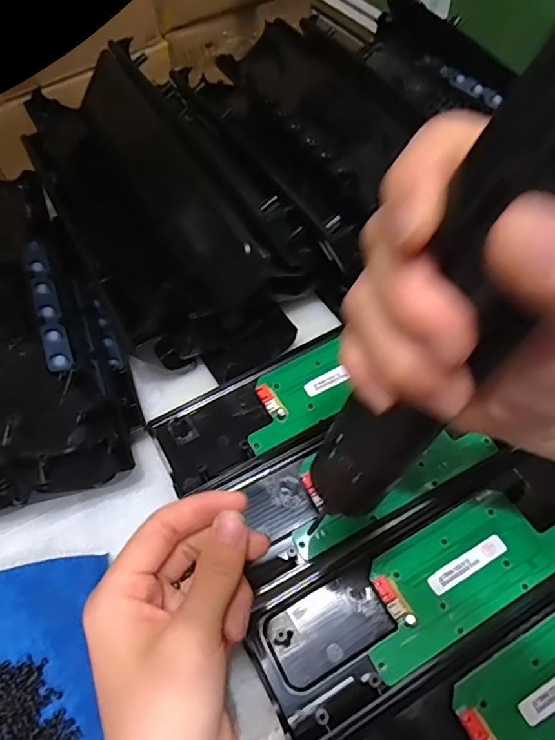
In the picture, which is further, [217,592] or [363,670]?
[363,670]

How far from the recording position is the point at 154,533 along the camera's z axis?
0.24m

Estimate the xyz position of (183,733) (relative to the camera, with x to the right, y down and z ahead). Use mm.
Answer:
(-34, 132, 183)

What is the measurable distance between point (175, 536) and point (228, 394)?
134mm

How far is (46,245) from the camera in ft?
1.28

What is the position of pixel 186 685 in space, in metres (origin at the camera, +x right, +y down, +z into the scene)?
(-0.034, 0.117, 0.188)

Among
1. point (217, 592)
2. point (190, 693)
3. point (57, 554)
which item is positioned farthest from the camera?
point (57, 554)

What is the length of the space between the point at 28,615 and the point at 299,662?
0.15 m

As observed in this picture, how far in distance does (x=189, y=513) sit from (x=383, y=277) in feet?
0.51

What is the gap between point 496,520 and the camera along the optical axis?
0.962 feet

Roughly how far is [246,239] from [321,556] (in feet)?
0.65

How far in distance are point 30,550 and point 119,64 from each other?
1.172 ft

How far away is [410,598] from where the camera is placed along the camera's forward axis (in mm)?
274

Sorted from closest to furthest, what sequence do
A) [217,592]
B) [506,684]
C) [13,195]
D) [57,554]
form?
[217,592] → [506,684] → [57,554] → [13,195]

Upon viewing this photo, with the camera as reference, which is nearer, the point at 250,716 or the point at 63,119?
the point at 250,716

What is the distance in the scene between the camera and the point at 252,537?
239mm

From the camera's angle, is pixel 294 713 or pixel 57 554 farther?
pixel 57 554

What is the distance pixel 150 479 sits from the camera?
332 mm

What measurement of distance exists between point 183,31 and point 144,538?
0.96 m

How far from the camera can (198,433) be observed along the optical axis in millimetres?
343

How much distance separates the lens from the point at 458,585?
0.911 ft

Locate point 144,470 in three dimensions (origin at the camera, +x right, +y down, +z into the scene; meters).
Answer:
(-0.088, 0.066, 0.334)

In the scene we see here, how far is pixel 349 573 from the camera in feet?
0.96
